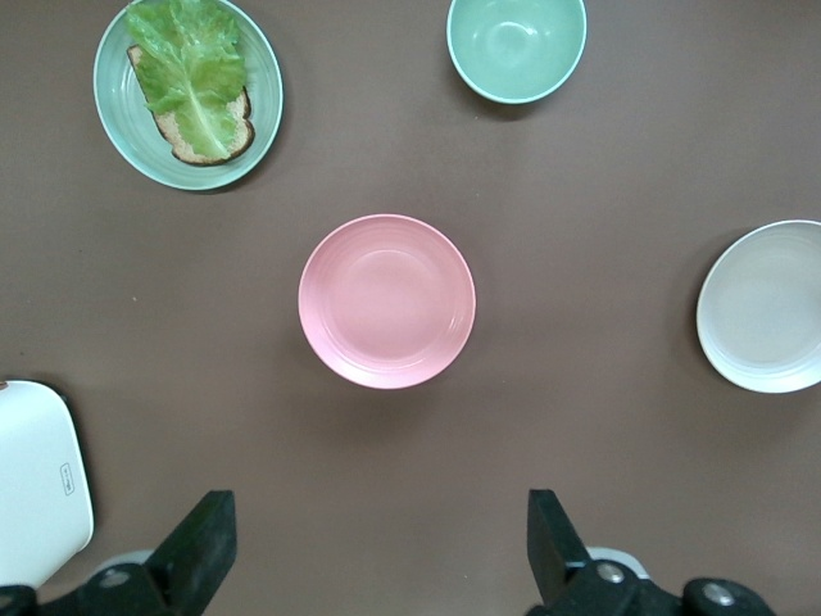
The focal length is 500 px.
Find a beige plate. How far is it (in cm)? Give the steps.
Location: (765, 304)
Edges: (758, 229), (758, 392)
Span in the image = 392 - 229 = 163 px
True span ≈ 18.6 cm
Depth = focal length · true span / span in the image = 500 · 18.6 / 163 = 57.1 cm
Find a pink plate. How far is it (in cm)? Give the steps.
Location: (385, 302)
Edges: (298, 302), (476, 302)
Span in the image = 476 - 298 = 178 px
True span ≈ 20.0 cm
Depth = focal length · true span / span in the image = 500 · 20.0 / 178 = 56.2 cm
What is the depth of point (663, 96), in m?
0.532
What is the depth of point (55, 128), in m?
0.552
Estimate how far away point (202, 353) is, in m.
0.597
